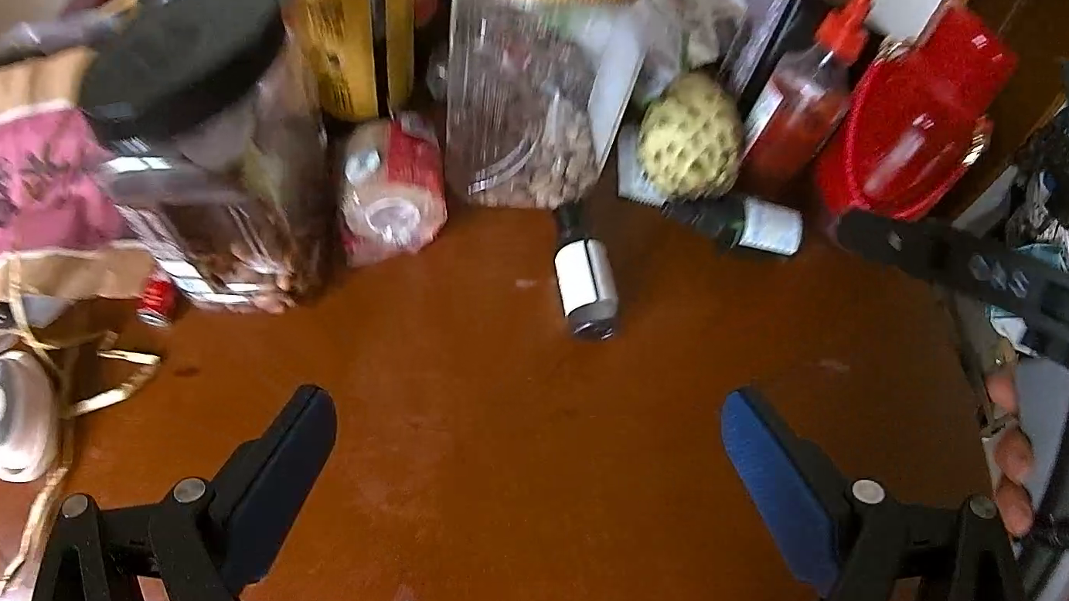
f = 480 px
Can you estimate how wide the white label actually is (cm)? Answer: 2.7 centimeters
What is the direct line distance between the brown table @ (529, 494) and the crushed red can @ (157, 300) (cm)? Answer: 21.1 centimeters
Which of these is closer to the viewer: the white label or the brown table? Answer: The brown table
